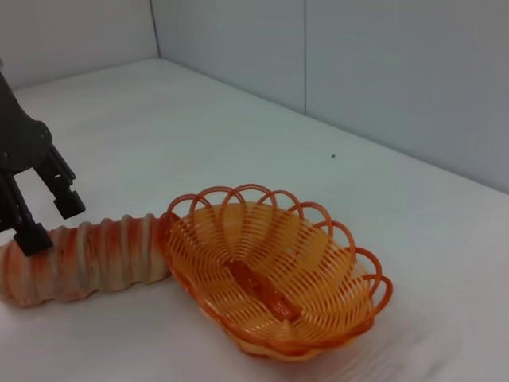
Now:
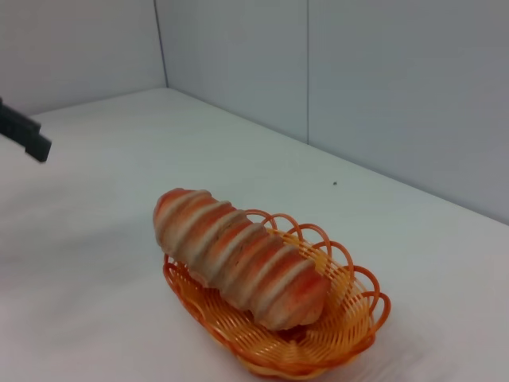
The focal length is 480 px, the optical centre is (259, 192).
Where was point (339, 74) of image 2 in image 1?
[337, 41]
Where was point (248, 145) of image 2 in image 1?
[243, 117]
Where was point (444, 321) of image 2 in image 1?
[446, 300]
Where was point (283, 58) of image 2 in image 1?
[279, 25]
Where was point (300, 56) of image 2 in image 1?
[296, 22]
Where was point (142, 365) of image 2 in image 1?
[130, 349]
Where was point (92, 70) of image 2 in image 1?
[81, 40]
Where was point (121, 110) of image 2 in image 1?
[112, 82]
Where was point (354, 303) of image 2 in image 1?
[353, 285]
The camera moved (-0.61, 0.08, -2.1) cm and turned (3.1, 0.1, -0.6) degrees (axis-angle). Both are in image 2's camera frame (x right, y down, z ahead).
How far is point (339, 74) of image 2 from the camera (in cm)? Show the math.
Match in image 1: (337, 41)
Lens distortion: small
With the camera's turn undone = (337, 41) rotated by (-3.1, -0.1, 0.6) degrees = (336, 70)
Disparity in y = 70 - 74 = -4 px, too small to triangulate
Depth ≈ 59.7 cm
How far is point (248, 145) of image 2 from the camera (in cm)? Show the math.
Match in image 1: (243, 117)
Lens distortion: small
With the camera's turn undone = (243, 117) rotated by (-3.1, -0.1, 0.6) degrees = (243, 143)
Disparity in x = 243 - 248 = -5 px, too small to triangulate
Depth ≈ 69.2 cm
